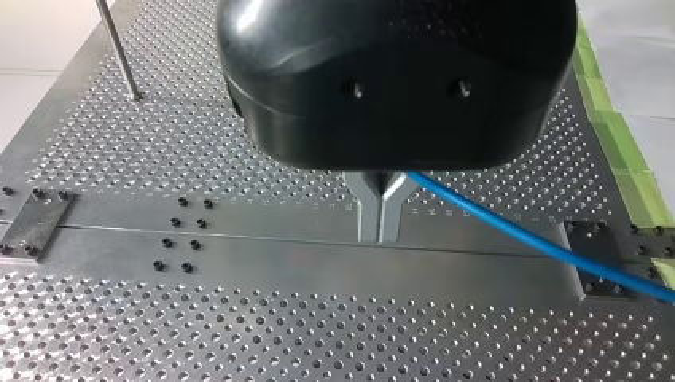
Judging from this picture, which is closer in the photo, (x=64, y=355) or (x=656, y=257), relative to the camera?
(x=64, y=355)

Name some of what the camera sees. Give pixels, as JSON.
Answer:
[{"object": "blue cable", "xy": [524, 233]}]

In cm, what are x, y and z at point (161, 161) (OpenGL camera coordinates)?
(-23.2, 5.7, -62.1)

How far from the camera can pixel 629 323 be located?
0.48m

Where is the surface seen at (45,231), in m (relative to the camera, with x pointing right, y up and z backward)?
(-0.331, -0.028, -0.540)

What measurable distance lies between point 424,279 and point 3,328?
419mm

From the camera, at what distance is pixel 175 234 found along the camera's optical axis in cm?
54.5

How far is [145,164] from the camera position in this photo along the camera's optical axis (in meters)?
0.62

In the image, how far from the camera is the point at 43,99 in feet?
2.29

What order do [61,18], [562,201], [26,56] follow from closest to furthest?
[562,201] → [61,18] → [26,56]

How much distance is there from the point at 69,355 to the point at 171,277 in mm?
114

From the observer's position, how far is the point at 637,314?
1.617 ft

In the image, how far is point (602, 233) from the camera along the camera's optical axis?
55.4 cm

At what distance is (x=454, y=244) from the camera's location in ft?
1.79

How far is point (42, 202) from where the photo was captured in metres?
0.57

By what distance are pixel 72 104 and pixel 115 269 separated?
12.30 inches

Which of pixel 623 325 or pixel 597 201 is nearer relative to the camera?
pixel 623 325

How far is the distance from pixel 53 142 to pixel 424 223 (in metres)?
0.49
